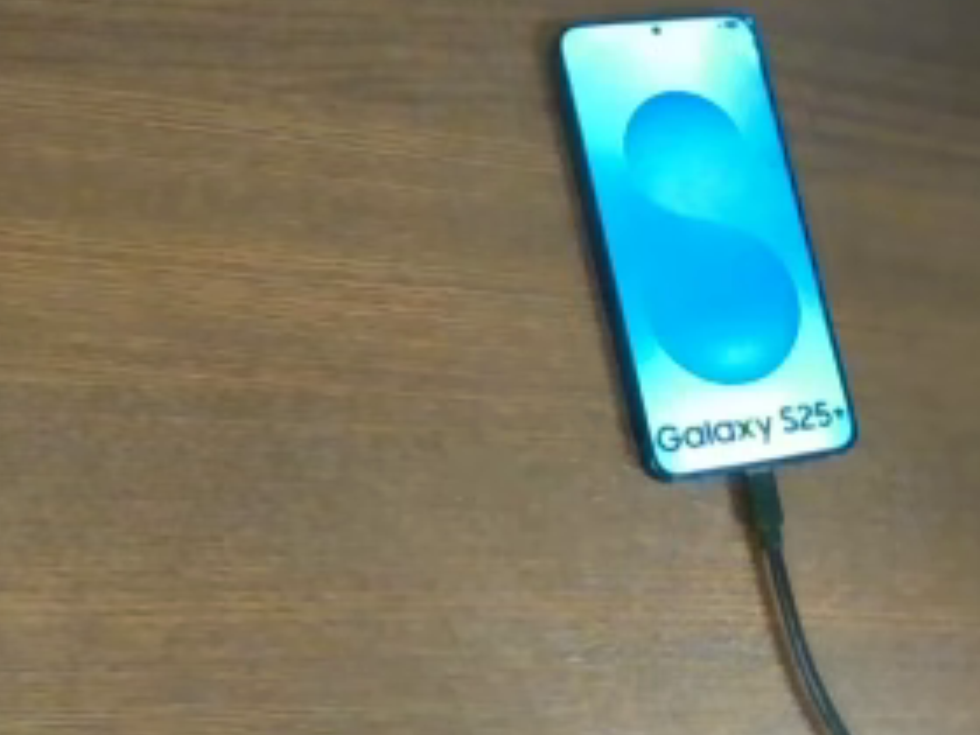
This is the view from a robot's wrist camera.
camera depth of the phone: 37 centimeters
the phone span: 16 centimeters
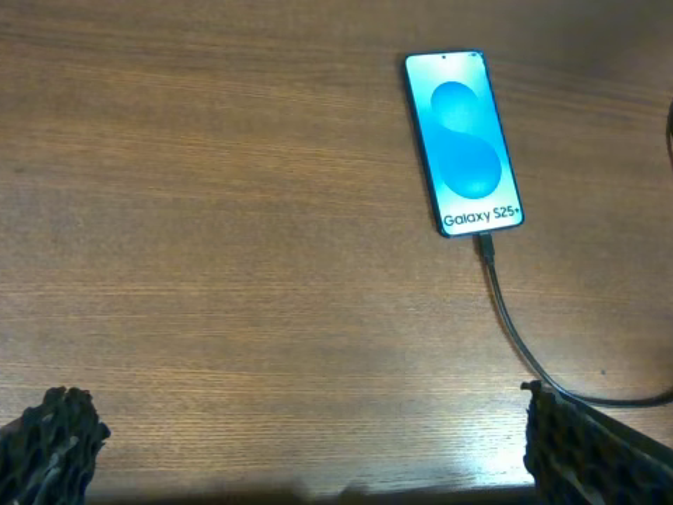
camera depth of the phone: 37 centimeters
